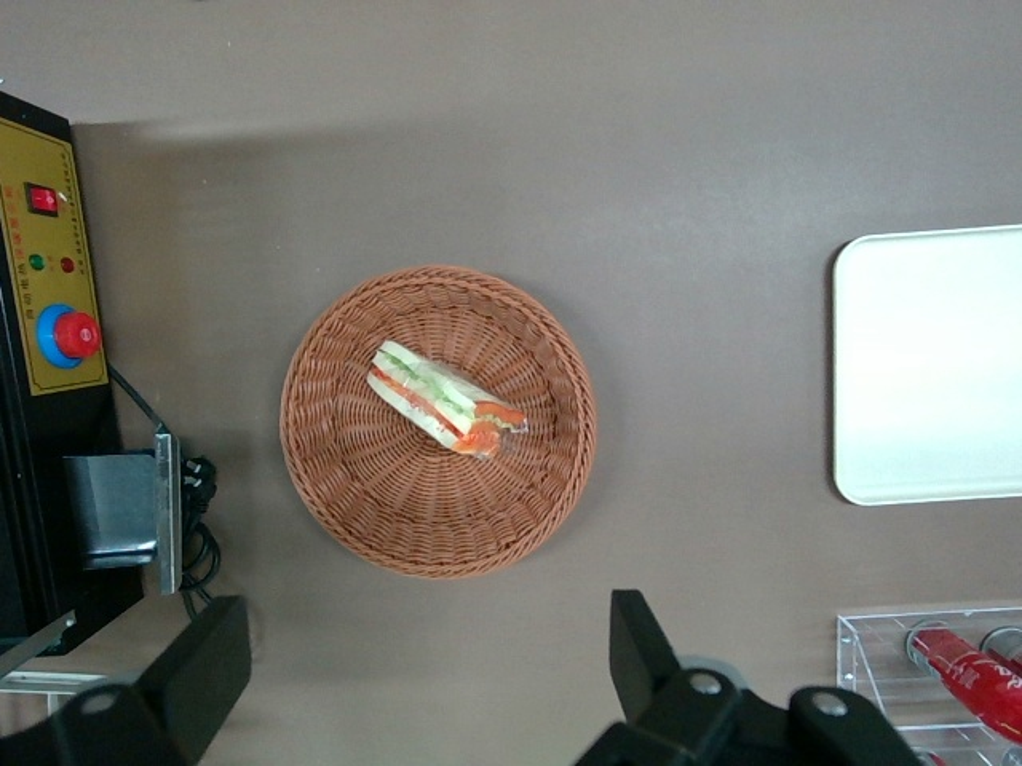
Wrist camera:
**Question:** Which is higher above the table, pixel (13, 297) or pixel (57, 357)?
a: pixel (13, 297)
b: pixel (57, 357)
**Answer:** a: pixel (13, 297)

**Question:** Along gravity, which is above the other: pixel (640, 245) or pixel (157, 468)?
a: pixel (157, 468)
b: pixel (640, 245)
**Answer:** a: pixel (157, 468)

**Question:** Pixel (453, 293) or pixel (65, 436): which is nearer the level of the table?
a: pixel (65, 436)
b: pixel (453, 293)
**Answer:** b: pixel (453, 293)

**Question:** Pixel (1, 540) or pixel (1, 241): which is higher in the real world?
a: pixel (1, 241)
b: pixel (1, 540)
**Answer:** b: pixel (1, 540)

